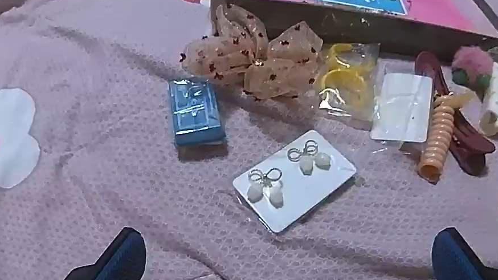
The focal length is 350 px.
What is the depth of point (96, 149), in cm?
20.7
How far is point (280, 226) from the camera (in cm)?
18.2
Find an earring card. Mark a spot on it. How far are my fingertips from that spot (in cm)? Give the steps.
Where the fingertips would meet: pixel (285, 228), depth ≈ 13.1 cm
Earring card: pixel (303, 191), depth ≈ 19.5 cm
Forward = object depth - fingertip depth = 19.5 - 13.1 = 6.4 cm
Right of the fingertips ≈ 1.0 cm
Down from the fingertips ≈ -0.4 cm
Straight-line distance = √(forward² + right² + down²) = √(6.4² + 1.0² + (-0.4)²) = 6.5 cm
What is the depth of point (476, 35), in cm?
28.6
